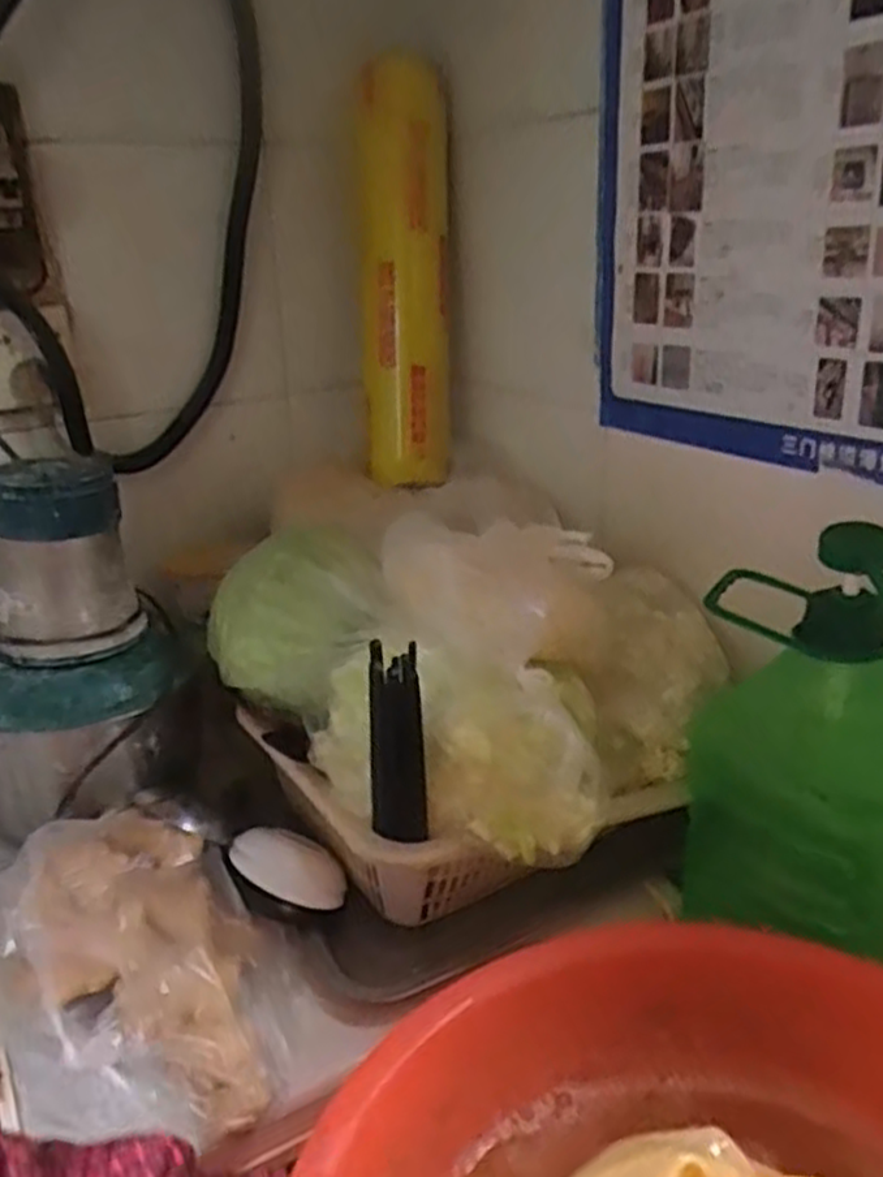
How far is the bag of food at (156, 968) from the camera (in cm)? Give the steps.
Edges: (196, 835), (196, 1140)
True span ≈ 20.4 cm
Span in the image = 1140 − 835 = 305 px
Focal length ≈ 910 px
Distance = focal length × true span / span in the image = 910 × 20.4 / 305 = 60.9 cm
